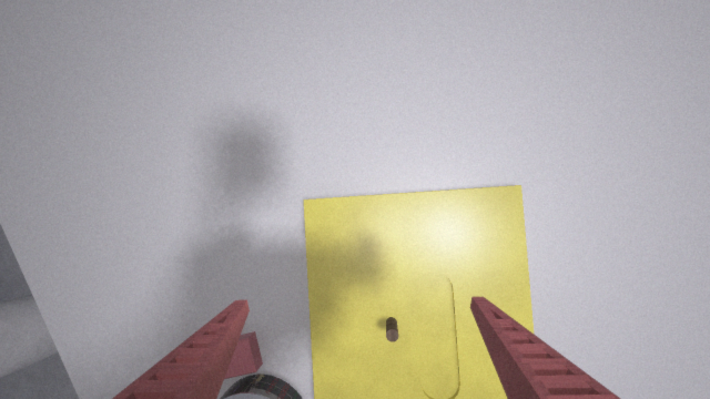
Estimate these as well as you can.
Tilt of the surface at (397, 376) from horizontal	0°
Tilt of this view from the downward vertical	6°
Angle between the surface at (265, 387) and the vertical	0°
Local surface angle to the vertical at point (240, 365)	90°
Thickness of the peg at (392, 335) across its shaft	0.9 cm
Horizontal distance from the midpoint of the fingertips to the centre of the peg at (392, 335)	6.3 cm
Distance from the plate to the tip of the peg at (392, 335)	2.4 cm
